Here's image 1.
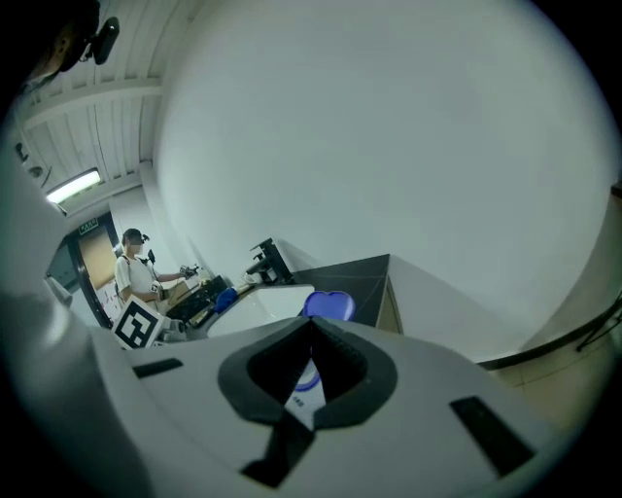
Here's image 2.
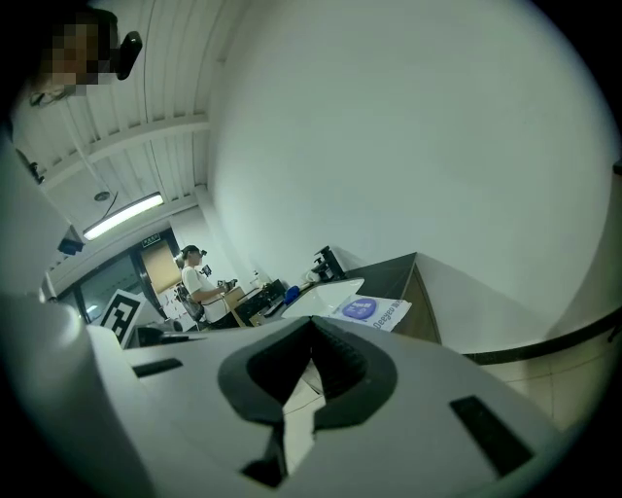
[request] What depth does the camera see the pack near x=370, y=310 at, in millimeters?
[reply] About 320 mm
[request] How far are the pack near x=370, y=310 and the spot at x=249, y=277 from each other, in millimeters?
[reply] About 2427 mm
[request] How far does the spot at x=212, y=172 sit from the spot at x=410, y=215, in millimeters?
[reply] About 2468 mm
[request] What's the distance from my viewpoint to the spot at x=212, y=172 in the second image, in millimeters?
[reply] About 1805 mm
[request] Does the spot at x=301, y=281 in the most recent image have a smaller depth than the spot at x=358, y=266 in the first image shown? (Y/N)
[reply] N
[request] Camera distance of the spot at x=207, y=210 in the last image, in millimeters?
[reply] About 2338 mm
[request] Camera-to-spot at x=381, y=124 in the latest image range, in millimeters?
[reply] About 402 mm
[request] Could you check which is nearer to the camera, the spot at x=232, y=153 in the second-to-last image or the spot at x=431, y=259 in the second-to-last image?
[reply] The spot at x=431, y=259 in the second-to-last image
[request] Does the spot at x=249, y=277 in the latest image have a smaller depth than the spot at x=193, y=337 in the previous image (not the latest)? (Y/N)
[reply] N
